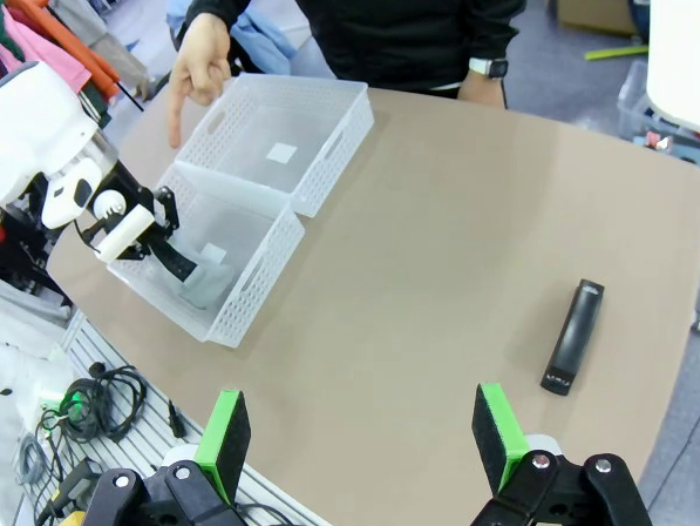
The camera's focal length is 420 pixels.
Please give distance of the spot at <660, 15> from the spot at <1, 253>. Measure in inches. 112.0
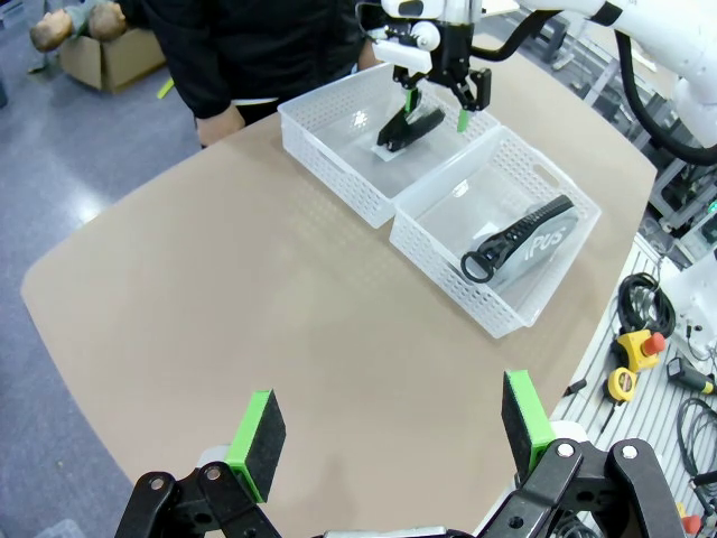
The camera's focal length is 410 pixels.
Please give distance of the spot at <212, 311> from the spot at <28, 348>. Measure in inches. 50.8
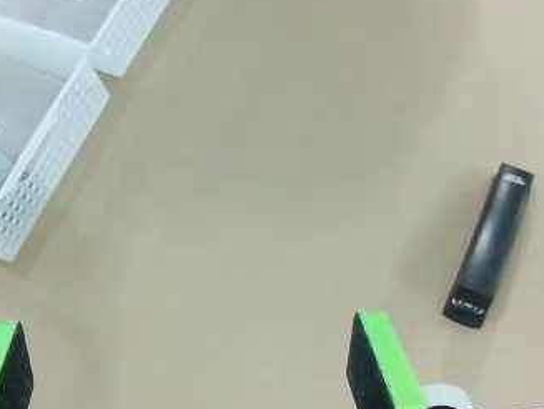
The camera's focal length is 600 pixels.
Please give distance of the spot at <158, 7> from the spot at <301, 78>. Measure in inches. 6.9
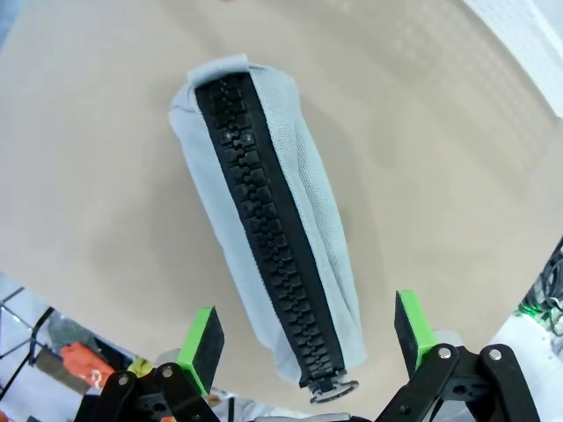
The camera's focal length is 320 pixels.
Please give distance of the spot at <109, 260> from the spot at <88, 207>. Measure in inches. 1.8
